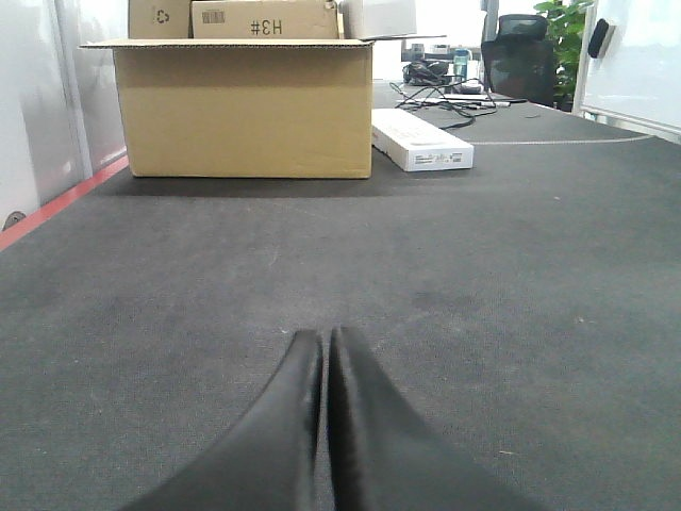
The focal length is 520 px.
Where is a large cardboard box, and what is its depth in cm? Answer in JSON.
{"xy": [214, 106], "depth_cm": 92.5}
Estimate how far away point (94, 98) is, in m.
1.091
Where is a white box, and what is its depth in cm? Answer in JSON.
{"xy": [367, 18], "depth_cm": 81.9}
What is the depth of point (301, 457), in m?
0.070
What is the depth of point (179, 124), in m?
0.940
